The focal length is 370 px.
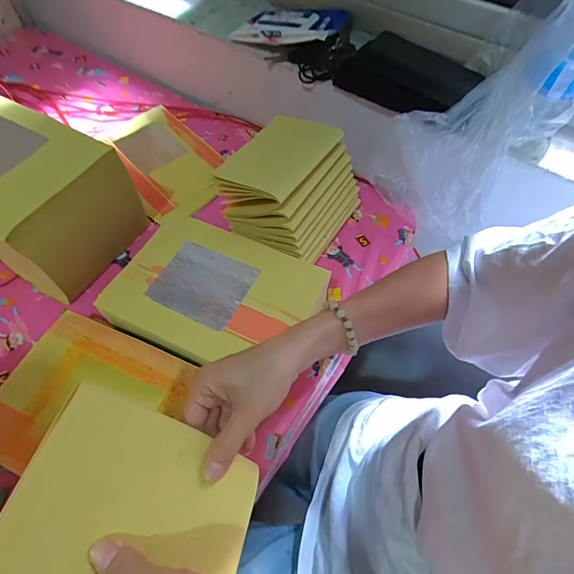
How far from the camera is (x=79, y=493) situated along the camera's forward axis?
242 millimetres

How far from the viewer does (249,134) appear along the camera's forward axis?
2.269 feet

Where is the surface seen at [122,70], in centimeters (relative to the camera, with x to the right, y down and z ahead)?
(-36.1, -47.7, 82.3)

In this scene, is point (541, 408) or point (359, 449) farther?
point (359, 449)

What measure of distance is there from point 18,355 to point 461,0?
0.734m

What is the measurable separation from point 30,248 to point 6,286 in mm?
151

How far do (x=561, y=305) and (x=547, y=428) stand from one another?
0.346ft

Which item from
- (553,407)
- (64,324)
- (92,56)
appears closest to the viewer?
(553,407)

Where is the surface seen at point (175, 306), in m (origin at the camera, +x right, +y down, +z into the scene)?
(-0.127, 0.022, 0.426)

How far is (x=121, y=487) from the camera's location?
256mm

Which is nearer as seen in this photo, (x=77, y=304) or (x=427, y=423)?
(x=427, y=423)

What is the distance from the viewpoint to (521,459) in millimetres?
221

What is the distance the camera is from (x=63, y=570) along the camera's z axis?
0.710ft

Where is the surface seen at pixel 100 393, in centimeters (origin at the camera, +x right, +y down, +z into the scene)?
(-13.2, 7.6, 26.5)

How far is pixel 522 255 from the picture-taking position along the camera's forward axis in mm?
311

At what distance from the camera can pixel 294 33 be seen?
0.543 meters

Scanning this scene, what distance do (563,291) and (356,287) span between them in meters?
0.272

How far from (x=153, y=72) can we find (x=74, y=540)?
822 mm

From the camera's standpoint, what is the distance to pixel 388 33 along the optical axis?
0.547 m

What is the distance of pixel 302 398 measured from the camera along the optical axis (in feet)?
1.456

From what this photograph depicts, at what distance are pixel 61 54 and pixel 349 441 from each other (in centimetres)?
98.3

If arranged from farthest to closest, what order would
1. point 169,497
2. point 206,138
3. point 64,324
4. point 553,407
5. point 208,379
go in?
point 206,138 > point 64,324 > point 208,379 > point 169,497 > point 553,407

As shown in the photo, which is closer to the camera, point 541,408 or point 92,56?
point 541,408
